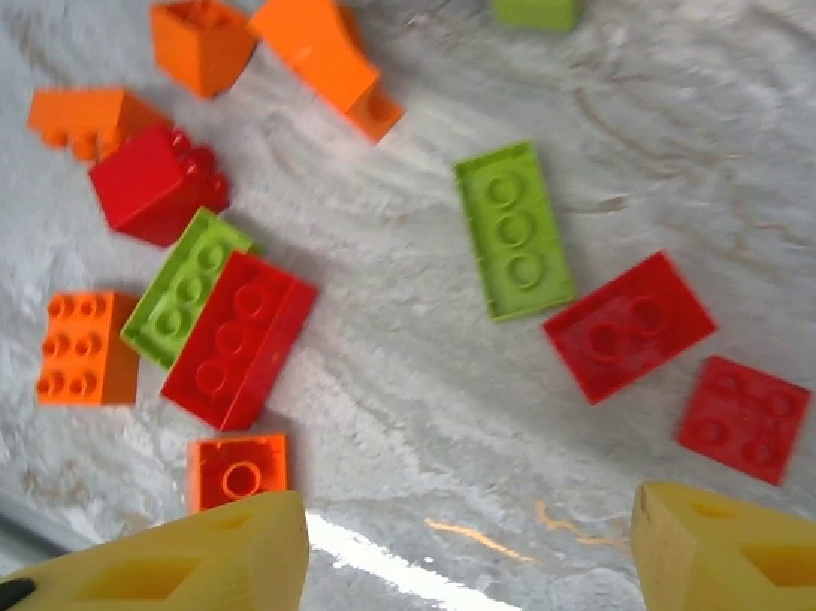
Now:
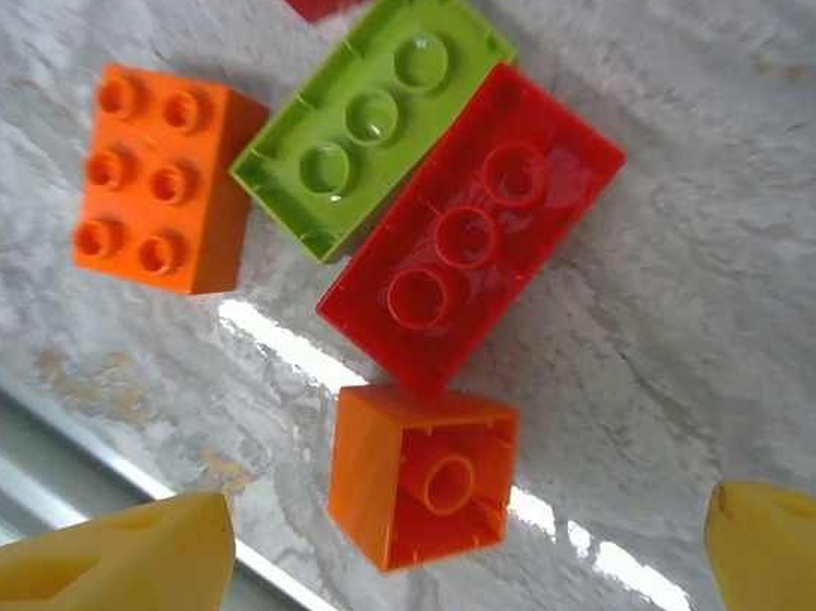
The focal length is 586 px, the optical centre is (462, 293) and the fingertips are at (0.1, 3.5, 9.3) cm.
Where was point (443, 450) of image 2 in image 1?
[235, 459]
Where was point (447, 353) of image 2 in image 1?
[230, 402]
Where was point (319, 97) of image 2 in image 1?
[165, 286]
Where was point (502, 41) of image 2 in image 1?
[244, 239]
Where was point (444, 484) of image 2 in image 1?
[239, 480]
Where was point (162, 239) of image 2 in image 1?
[82, 376]
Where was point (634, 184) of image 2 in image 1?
[335, 294]
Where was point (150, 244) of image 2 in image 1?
[75, 380]
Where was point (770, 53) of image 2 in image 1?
[388, 211]
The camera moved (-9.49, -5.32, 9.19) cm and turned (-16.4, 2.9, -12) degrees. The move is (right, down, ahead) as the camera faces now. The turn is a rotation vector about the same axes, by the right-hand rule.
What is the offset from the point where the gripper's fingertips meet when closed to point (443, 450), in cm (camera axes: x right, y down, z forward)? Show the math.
Same point in image 1: (235, 459)
Lens distortion: small
Without the rotation = (235, 459) rotated by (16.4, -2.9, 12) degrees = (195, 237)
Shift in x = 195 - 443 = -248 px
Pixels from centre = 195 - 462 = -267 px
Depth = (focal length * move right - pixels from centre * move ahead) / shift = (586 * (-9.49) - (-267) * 9.19) / (-248) = (-5561.14 - (-2453.73)) / (-248) = -3107.41 / (-248) = 12.5 cm
Right of the camera = (x - centre x) * depth / focal length = (443 - 462) * 12.5 / 586 = -0.4 cm
Down from the camera = (y - centre y) * depth / focal length = (450 - 293) * 12.5 / 586 = 3.3 cm
From the fingertips = (right, down, depth) - fingertips = (-0.4, 3.3, 12.5) - (0.1, 3.5, 9.3) = (-0.5, -0.2, 3.2) cm
Between the fingers? no
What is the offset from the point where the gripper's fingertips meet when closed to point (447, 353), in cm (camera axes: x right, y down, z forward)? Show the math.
Same point in image 1: (230, 402)
Lens distortion: small
Without the rotation = (230, 402) rotated by (16.4, -2.9, 12) degrees = (195, 180)
Shift in x = 195 - 447 = -252 px
Pixels from centre = 195 - 462 = -267 px
Depth = (focal length * move right - pixels from centre * move ahead) / shift = (586 * (-9.49) - (-267) * 9.19) / (-252) = (-5561.14 - (-2453.73)) / (-252) = -3107.41 / (-252) = 12.3 cm
Right of the camera = (x - centre x) * depth / focal length = (447 - 462) * 12.3 / 586 = -0.3 cm
Down from the camera = (y - centre y) * depth / focal length = (353 - 293) * 12.3 / 586 = 1.3 cm
From the fingertips = (right, down, depth) - fingertips = (-0.3, 1.3, 12.3) - (0.1, 3.5, 9.3) = (-0.4, -2.2, 3.0) cm
Between the fingers? no
